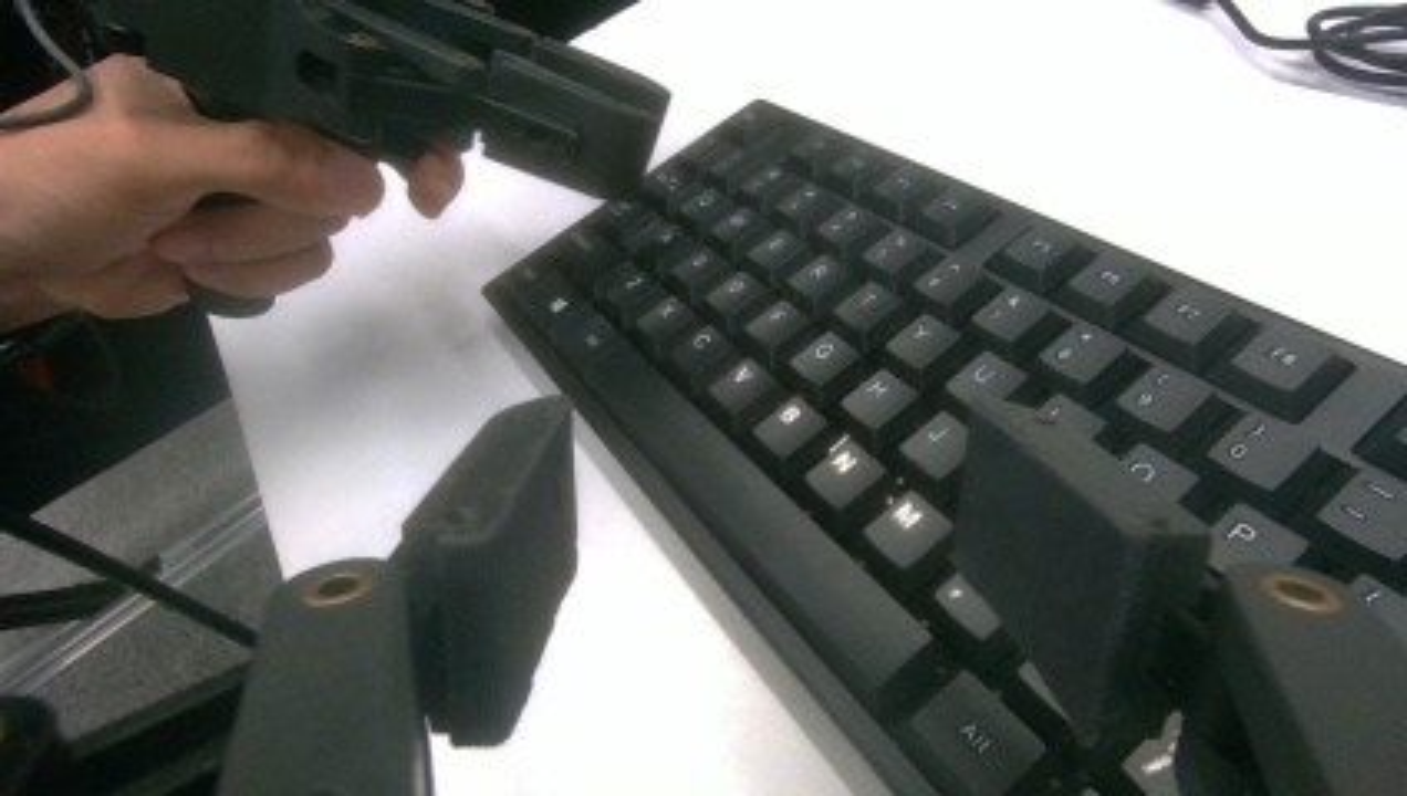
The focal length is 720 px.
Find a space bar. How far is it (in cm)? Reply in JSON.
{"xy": [861, 631], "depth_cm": 13.6}
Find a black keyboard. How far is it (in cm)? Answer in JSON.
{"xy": [778, 316], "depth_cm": 19.3}
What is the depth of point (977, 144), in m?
0.25
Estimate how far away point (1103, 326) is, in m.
0.17
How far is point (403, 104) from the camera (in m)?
0.16
